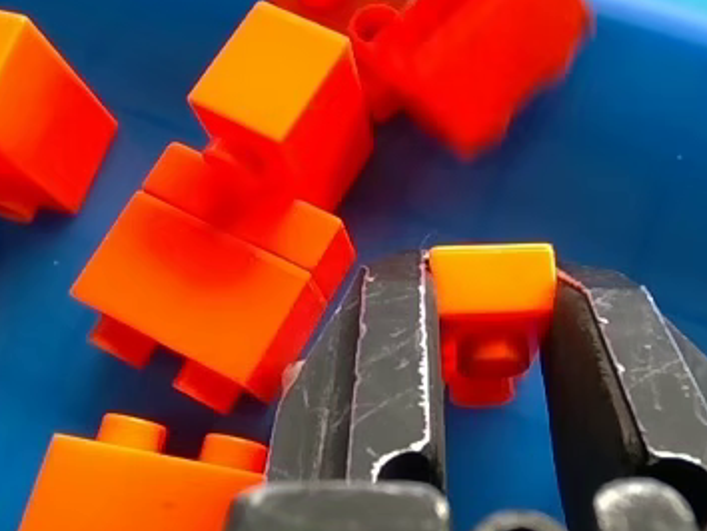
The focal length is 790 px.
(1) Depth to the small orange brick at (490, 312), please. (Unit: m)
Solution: 0.094 meters
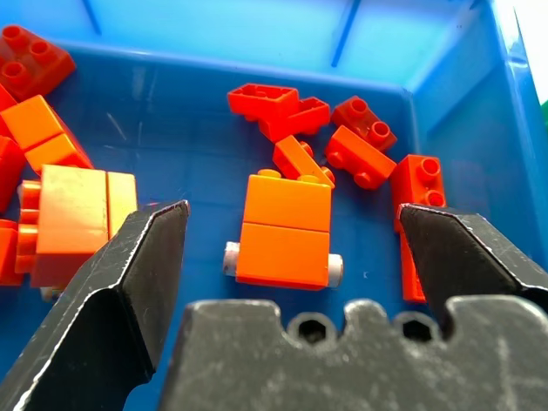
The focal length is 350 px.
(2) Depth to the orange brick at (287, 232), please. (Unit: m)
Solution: 0.130 meters
